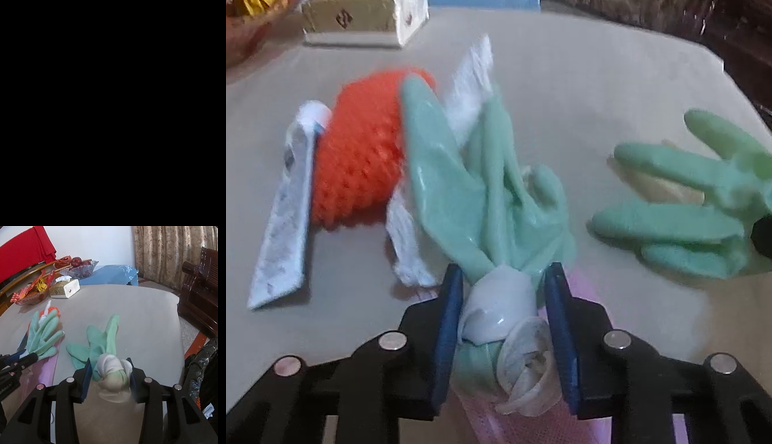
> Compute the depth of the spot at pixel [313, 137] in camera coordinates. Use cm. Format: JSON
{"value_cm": 17.7}
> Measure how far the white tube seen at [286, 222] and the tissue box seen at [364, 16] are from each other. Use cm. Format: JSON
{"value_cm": 23.0}
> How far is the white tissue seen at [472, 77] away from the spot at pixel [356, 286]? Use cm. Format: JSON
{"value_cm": 11.3}
